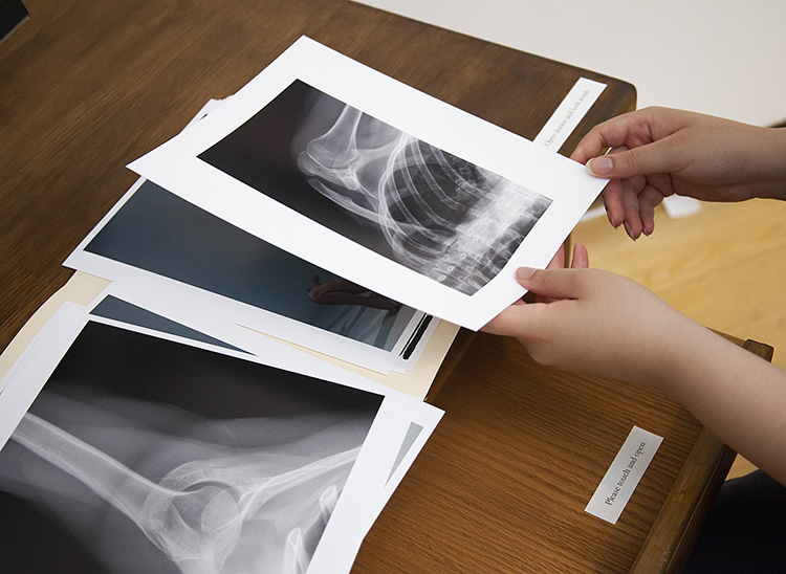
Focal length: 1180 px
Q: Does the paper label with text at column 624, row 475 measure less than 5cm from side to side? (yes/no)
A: yes
